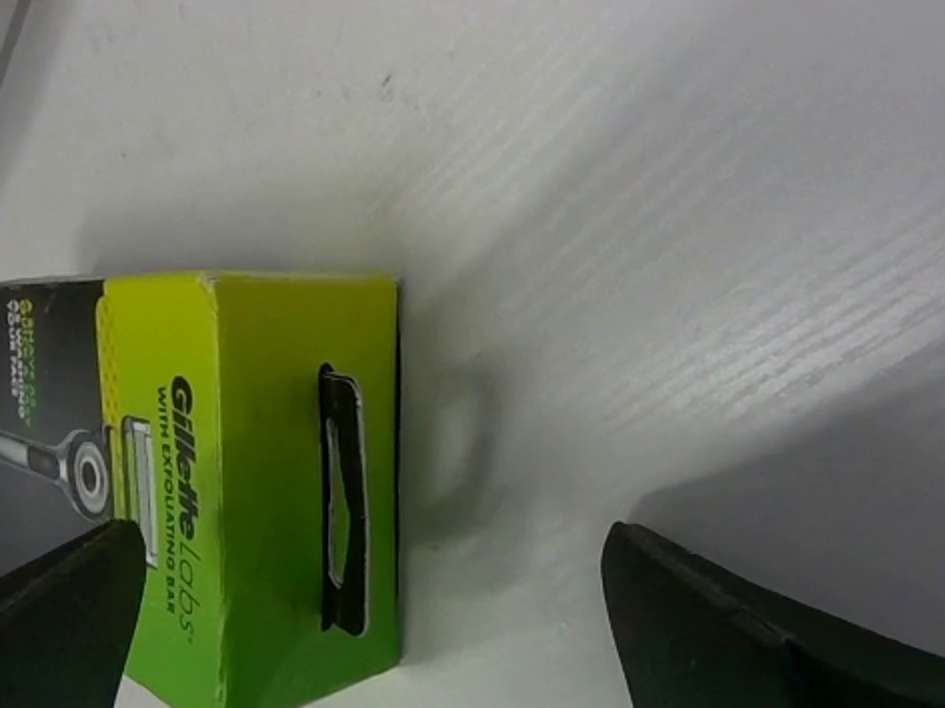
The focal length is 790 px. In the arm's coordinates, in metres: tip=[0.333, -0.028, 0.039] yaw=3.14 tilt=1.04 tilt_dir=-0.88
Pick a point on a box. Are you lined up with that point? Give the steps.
Box: at (211, 409)
Going straight down, the gripper lands at: (482, 496)
Offset right in the picture: about -0.025 m
Offset up in the picture: about 0.022 m
Picture right, in the arm's axes = (cos(yaw), sin(yaw)) = (cos(3.14), sin(3.14)) = (-1.000, 0.002)
Picture up, in the arm's axes = (-sin(yaw), cos(yaw)) = (-0.002, -1.000)
Move = offset right * picture right + offset up * picture up = -0.025 * (-1.000, 0.002) + 0.022 * (-0.002, -1.000) = (0.025, -0.022) m
Goal = tip + move = (0.333, -0.028) + (0.025, -0.022) = (0.358, -0.050) m
Distance to move = sqrt(0.025^2 + (-0.022)^2) = 0.033 m
Lined up (within 0.02 m)? 0.033 >= 0.02, so no
